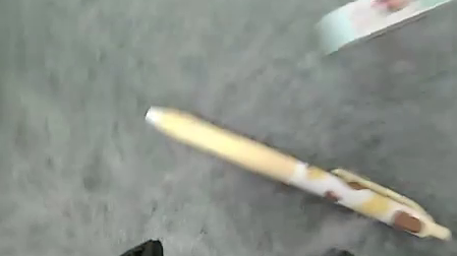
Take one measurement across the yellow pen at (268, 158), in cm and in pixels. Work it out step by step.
Actual size ≈ 15.1 cm
Opposite edges: (147, 111), (450, 230)
Apparent size = √((450 − 147)² + (230 − 111)²) = 326 px
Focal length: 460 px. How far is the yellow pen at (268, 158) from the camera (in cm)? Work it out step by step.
Distance from the camera = focal length × actual size / apparent size = 460 × 15.1 / 326 = 21.3 cm
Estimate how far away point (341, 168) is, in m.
0.213
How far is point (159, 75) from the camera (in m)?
0.208
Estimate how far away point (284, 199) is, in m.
0.210
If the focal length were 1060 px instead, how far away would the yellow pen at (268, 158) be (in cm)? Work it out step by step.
Distance from the camera = focal length × actual size / apparent size = 1060 × 15.1 / 326 = 49.1 cm
